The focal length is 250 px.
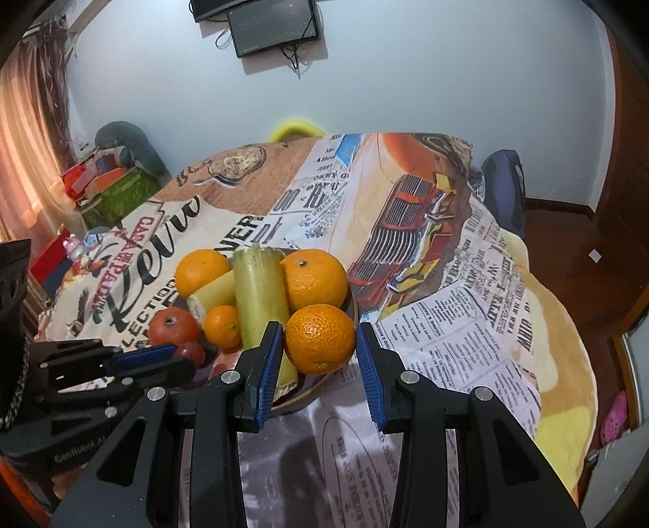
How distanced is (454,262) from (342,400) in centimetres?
18.1

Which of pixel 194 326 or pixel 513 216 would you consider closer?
pixel 194 326

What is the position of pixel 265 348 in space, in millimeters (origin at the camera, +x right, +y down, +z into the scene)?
(-20, 32, 95)

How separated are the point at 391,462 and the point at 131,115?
1.930 metres

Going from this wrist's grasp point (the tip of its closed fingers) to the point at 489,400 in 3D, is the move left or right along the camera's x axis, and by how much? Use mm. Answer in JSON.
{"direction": "right", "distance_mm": 55}

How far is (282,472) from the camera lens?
0.133 meters

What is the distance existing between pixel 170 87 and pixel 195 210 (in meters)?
1.250

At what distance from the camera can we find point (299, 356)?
0.111m

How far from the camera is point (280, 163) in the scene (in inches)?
18.76

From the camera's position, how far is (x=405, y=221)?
0.975 ft

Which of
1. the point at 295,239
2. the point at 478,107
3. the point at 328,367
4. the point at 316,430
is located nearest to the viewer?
the point at 328,367

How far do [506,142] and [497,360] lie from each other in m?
1.398

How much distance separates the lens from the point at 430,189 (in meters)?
0.329

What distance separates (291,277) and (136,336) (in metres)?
0.216

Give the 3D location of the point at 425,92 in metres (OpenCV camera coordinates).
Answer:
(0.510, -0.833, 0.886)

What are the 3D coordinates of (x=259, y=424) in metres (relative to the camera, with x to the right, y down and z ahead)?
(-0.018, 0.048, 0.065)

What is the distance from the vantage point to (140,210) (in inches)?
16.81

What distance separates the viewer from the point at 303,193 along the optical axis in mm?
399

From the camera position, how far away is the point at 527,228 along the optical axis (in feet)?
3.442

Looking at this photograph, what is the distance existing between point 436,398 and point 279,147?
574mm

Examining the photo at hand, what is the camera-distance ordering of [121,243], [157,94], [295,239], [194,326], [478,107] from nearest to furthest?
[194,326] < [295,239] < [121,243] < [478,107] < [157,94]

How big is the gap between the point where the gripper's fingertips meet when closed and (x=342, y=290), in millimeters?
83

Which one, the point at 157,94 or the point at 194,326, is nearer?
the point at 194,326

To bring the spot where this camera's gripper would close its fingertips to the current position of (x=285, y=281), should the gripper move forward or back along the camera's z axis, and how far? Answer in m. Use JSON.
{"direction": "forward", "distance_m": 0.074}

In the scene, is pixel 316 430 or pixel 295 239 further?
pixel 295 239

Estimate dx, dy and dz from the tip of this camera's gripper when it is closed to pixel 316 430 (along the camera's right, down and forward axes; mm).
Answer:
(-2, 81, 26)

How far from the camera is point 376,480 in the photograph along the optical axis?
0.119 metres
